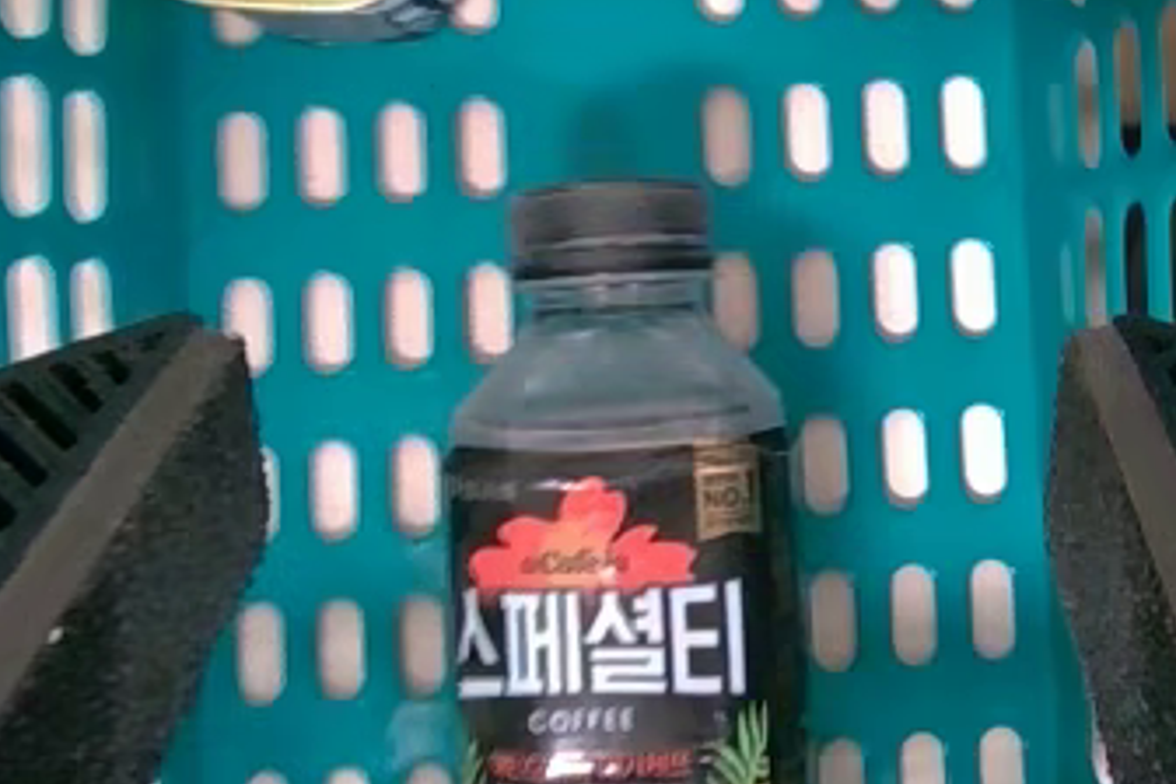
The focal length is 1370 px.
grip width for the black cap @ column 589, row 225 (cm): 1.7
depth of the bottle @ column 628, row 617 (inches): 9.3
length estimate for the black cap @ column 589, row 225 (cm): 3.7
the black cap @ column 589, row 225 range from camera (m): 0.255
